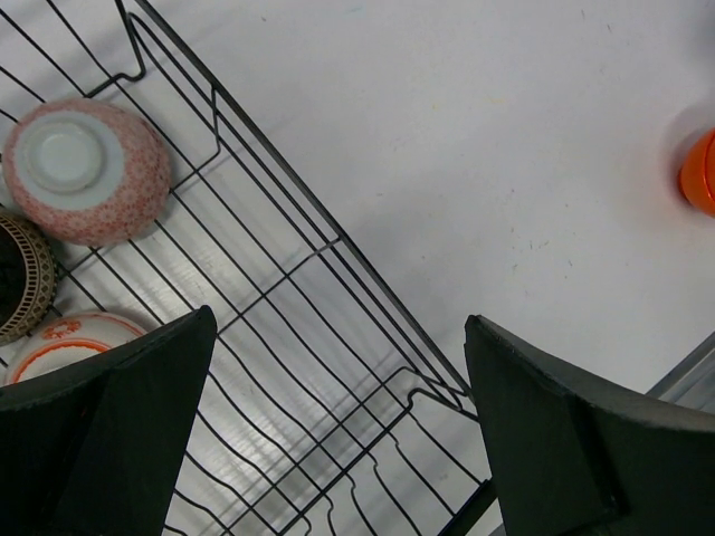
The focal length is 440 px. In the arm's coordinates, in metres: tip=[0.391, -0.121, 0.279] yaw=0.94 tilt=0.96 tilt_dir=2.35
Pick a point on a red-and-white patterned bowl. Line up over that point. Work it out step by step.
Red-and-white patterned bowl: at (85, 164)
Spot straight below the gripper: (288, 304)
Gap right in the image ≈ -0.145 m
Gap up in the image ≈ 0.097 m
Image right, in the arm's axes = (cos(yaw), sin(yaw)) = (cos(0.94), sin(0.94)) = (0.590, 0.808)
Image up, in the arm's axes = (-sin(yaw), cos(yaw)) = (-0.808, 0.590)
Move = gap right × image right + gap up × image up = -0.145 × (0.590, 0.808) + 0.097 × (-0.808, 0.590) = (-0.164, -0.060) m
New position = tip + move = (0.391, -0.121) + (-0.164, -0.060) = (0.227, -0.181) m
Distance to move = √((-0.164)² + (-0.060)²) = 0.175 m
Lined up already (within 0.02 m)? 0.175 ≥ 0.02, so no
